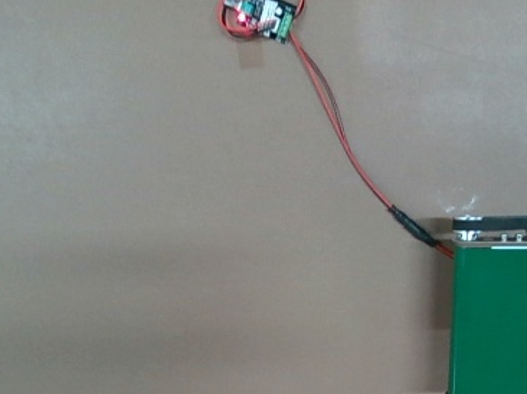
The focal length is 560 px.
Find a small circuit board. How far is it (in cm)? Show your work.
Pixel: (267, 13)
Opposite edges: (241, 4), (291, 25)
Apparent size = sqrt((291 - 241)**2 + (25 - 4)**2) = 54 px
True size ~ 5.0 cm
Distance from the camera = focal length * true size / apparent size = 560 * 5.0 / 54 = 51.9 cm
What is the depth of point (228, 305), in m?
0.585
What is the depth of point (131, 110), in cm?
54.1
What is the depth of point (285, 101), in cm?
53.9
